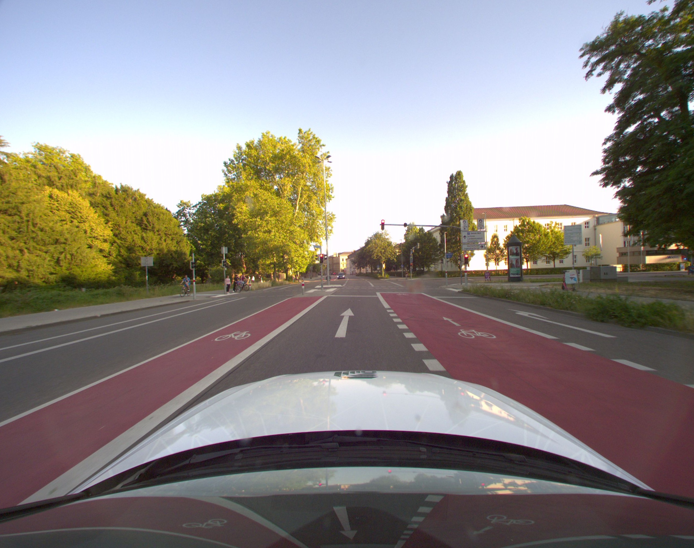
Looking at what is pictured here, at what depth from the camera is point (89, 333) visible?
8307 mm

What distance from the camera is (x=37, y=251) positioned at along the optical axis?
26.6 metres

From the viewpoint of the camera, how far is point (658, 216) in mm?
12213

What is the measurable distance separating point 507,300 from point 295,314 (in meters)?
10.9

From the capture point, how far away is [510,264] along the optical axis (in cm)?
2974

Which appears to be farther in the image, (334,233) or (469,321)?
(334,233)

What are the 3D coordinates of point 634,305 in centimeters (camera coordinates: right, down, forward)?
(852, 99, 782)

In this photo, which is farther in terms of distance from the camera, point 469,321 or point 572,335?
point 469,321

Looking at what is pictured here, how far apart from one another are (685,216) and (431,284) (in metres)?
21.5

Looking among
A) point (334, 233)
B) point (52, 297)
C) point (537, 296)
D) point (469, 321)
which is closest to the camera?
point (469, 321)

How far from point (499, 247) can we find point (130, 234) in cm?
6440

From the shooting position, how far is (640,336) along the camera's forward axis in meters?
6.02

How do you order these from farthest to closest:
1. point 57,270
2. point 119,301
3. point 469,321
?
point 57,270
point 119,301
point 469,321

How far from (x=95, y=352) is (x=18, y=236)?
35.0 m

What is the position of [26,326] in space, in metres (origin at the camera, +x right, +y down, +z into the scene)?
(-12.01, 1.98, 9.60)

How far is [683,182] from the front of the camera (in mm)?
11178

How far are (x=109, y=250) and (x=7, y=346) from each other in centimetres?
3685

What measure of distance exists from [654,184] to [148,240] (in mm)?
50127

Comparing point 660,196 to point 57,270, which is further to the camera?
point 57,270

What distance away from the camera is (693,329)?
606 centimetres

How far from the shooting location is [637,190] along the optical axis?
1461 cm

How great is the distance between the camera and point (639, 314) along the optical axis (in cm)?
714

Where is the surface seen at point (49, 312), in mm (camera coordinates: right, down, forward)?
(-16105, 2113, 13845)
